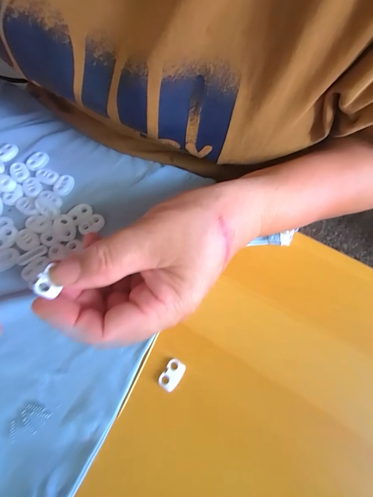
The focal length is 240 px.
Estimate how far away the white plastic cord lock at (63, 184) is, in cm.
21.7
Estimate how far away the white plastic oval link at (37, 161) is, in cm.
22.7
